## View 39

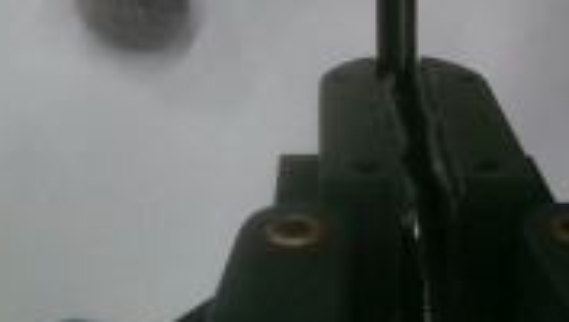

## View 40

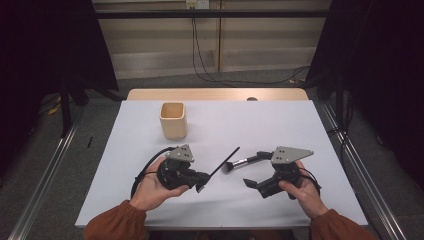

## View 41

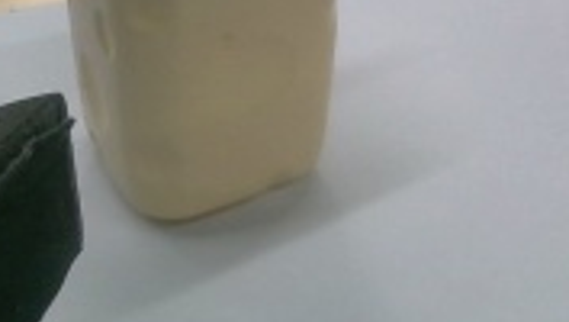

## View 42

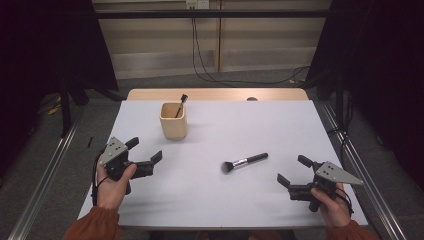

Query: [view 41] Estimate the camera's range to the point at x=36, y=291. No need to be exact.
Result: 79 mm.
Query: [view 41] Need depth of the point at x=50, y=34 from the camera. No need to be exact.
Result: 367 mm.
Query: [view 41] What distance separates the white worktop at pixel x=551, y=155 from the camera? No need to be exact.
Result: 307 mm.
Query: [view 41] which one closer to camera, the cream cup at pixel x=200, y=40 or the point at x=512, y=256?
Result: The cream cup at pixel x=200, y=40.
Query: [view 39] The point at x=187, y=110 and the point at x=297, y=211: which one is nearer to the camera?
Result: The point at x=297, y=211.
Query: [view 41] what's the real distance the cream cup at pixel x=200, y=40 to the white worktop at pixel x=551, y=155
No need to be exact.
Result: 175 mm.
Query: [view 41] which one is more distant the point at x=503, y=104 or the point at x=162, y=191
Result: The point at x=503, y=104.
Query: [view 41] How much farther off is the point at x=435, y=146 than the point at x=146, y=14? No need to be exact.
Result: 104 mm.
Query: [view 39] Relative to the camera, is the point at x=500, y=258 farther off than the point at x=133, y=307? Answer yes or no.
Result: No.
